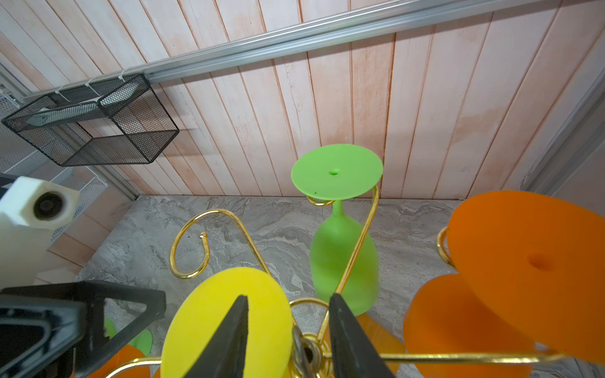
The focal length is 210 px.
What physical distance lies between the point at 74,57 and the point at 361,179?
27.16 inches

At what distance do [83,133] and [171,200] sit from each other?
29.7 cm

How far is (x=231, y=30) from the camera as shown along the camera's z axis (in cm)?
37.8

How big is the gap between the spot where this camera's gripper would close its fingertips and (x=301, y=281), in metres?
0.392

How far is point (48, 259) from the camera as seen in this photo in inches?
25.04

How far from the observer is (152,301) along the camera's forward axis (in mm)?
169

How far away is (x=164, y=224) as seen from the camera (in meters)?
0.684

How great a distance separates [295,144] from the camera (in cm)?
51.6

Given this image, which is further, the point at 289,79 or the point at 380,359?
the point at 289,79

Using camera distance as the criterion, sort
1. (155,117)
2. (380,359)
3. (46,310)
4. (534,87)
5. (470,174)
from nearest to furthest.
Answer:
(380,359) < (46,310) < (534,87) < (470,174) < (155,117)

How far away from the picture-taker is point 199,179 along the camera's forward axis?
703 mm

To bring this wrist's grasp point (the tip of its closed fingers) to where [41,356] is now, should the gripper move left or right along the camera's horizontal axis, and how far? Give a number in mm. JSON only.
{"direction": "left", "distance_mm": 114}

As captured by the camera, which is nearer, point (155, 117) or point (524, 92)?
point (524, 92)

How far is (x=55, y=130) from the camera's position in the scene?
0.540 metres

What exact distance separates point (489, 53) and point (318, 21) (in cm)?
25.9

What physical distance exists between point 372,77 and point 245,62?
22.4 cm

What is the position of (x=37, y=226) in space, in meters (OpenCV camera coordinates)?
(-0.188, 0.029, 0.158)

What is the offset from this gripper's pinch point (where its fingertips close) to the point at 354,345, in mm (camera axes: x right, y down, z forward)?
(22, -4, -29)

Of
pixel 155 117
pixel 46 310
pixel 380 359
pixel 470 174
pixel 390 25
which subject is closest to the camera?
pixel 380 359

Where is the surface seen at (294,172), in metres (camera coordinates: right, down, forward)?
(0.006, -0.011, 0.190)

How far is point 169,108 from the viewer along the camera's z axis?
0.534 metres

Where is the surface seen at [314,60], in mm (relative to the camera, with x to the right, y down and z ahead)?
(49, -211, 380)

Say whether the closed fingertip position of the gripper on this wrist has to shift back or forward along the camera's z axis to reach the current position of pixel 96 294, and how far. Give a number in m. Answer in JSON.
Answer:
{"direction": "forward", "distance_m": 0.078}

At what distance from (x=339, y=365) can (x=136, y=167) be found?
2.841ft

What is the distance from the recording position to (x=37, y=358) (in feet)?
0.320

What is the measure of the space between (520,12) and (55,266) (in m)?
1.179
